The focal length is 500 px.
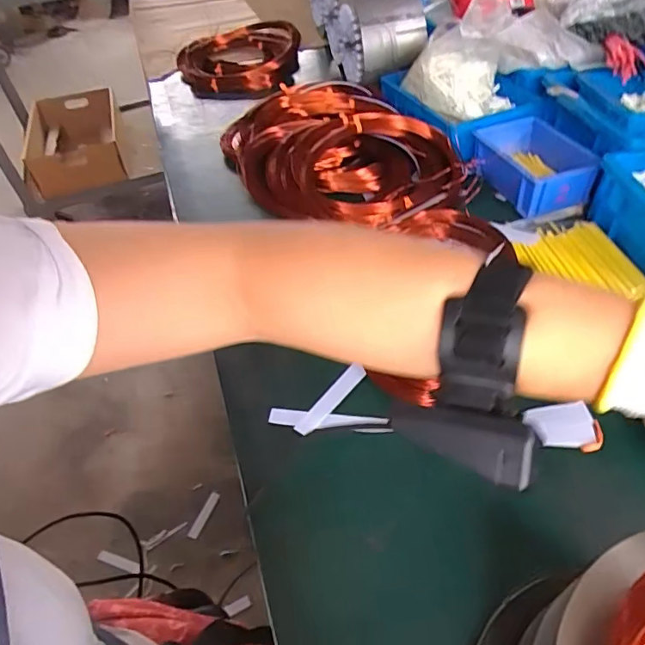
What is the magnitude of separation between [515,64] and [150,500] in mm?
1183

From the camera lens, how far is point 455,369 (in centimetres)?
23.6

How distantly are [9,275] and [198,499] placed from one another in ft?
3.732

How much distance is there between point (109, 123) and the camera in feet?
6.306

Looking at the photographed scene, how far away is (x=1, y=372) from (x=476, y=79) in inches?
26.32

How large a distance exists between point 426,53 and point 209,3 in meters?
0.916

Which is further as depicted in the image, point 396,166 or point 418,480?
point 396,166

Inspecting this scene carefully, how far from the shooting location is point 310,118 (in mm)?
720

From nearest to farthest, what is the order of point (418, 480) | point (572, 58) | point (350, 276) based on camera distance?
point (350, 276) → point (418, 480) → point (572, 58)

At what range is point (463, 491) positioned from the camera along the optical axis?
40.4 centimetres

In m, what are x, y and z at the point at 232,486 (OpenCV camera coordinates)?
(-0.225, 0.410, 1.262)

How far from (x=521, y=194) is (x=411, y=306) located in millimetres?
425

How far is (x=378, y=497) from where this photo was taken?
40.2 centimetres

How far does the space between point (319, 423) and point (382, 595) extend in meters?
0.147

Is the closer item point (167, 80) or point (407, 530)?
point (407, 530)

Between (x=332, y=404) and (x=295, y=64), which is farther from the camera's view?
(x=295, y=64)

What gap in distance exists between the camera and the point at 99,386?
145.7 centimetres

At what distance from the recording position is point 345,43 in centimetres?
85.7

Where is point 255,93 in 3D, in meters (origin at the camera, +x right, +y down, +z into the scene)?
(-0.124, -0.426, 0.938)

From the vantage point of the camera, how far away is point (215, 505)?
1.226 meters

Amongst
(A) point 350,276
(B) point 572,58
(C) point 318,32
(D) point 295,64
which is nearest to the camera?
(A) point 350,276

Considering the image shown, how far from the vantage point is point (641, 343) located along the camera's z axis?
0.663 feet

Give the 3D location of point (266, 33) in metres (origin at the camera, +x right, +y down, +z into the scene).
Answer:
(-0.114, -0.588, 1.025)
